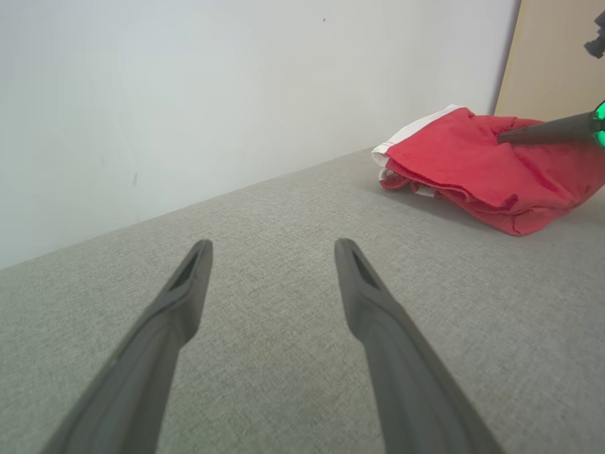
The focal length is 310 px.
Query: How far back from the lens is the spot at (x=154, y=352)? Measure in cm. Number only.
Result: 6.2
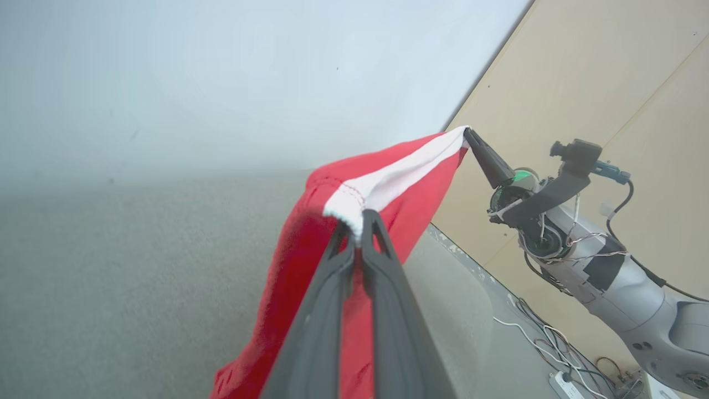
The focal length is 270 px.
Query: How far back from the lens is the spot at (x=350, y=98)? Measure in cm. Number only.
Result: 77.5
